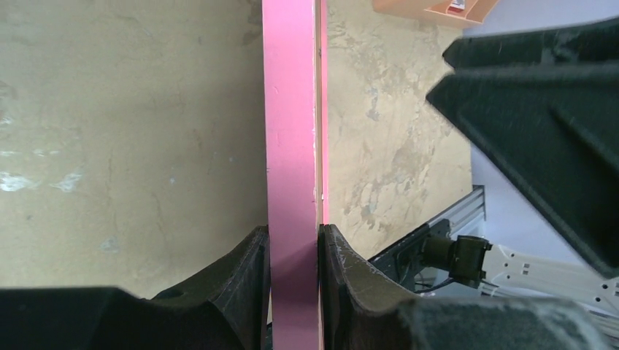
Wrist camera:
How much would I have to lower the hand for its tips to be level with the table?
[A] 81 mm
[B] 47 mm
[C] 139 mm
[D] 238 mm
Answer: D
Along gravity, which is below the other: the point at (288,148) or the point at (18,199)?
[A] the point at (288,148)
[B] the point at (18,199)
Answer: B
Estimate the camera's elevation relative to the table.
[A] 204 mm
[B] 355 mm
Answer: B
